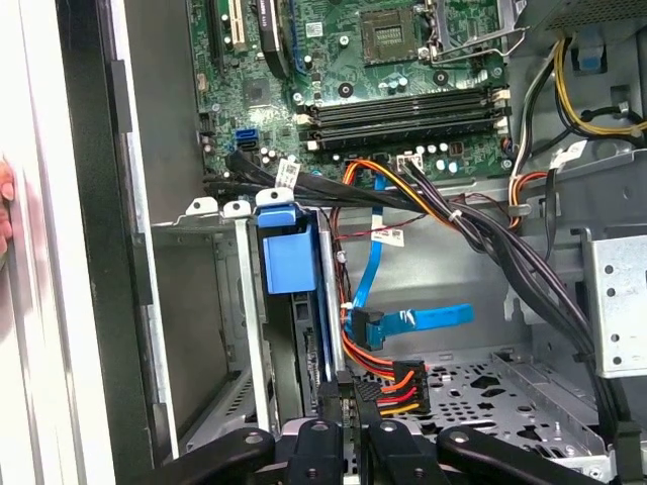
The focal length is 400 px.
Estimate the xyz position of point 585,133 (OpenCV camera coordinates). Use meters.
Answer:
(0.185, -0.079, 0.277)

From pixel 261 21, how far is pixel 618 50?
10.97 inches

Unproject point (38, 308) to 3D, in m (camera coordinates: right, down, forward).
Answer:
(-0.254, 0.056, 0.357)

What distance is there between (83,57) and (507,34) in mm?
278

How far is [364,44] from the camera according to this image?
314mm

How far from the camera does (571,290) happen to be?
1.033 feet

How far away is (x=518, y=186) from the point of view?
29.3 cm

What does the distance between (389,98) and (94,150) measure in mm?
219

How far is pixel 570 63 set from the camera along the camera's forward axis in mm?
315

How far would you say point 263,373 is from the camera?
0.19 metres

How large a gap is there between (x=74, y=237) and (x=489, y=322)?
1.204 ft

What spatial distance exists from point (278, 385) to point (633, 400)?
6.78 inches

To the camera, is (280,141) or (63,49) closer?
(63,49)

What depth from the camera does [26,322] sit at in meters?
0.36

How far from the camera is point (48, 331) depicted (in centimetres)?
35.7

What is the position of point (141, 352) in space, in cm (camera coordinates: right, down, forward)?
(-7.8, 4.5, 17.2)

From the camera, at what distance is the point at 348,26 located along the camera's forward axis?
316 millimetres

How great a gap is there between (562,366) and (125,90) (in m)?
0.32

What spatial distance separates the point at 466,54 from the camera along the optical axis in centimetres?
31.0

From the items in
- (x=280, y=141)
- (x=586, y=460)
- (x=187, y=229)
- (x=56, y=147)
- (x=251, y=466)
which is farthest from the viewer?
(x=56, y=147)

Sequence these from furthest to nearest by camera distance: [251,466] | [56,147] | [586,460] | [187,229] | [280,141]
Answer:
1. [56,147]
2. [280,141]
3. [187,229]
4. [586,460]
5. [251,466]

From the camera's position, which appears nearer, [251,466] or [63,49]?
[251,466]

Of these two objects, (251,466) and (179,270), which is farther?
(179,270)
